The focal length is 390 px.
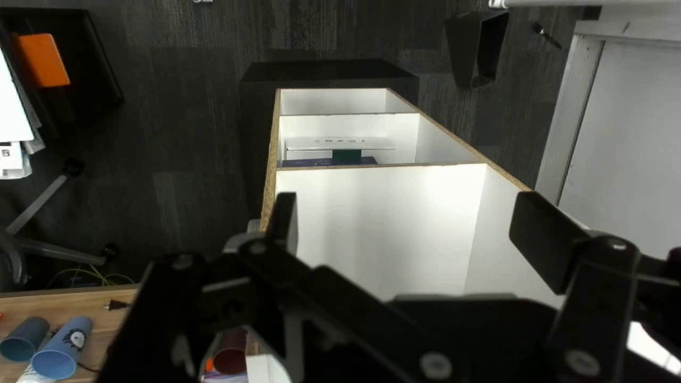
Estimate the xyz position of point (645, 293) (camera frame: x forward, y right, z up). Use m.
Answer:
(0.113, 0.088, -0.029)

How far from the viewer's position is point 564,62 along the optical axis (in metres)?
1.529

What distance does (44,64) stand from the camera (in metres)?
1.038

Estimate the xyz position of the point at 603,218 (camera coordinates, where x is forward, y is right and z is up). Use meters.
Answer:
(1.536, 1.025, -0.100)

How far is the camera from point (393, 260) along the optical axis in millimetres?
570

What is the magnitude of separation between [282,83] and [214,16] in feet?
1.840

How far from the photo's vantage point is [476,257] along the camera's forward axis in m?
0.560

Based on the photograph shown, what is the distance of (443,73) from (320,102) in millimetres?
702

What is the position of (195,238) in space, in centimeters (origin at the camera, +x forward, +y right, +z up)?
(172.0, -64.7, -19.9)

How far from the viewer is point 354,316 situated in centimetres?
8.0

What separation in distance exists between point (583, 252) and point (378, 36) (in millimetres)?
1438

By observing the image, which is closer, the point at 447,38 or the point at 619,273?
the point at 619,273

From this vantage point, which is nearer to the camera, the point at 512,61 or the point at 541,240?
the point at 541,240

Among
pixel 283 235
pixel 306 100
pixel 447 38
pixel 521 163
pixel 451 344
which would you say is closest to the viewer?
pixel 451 344

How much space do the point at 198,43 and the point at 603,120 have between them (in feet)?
5.086

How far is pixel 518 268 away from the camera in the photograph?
468 millimetres

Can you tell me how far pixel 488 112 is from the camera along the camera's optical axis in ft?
5.199

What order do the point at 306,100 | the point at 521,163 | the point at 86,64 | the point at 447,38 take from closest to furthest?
the point at 306,100 < the point at 86,64 < the point at 447,38 < the point at 521,163

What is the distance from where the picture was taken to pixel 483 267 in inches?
21.44

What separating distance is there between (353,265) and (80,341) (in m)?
0.797

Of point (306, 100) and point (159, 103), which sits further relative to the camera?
point (159, 103)

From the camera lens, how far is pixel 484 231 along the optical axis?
542mm

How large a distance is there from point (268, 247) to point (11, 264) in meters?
1.486
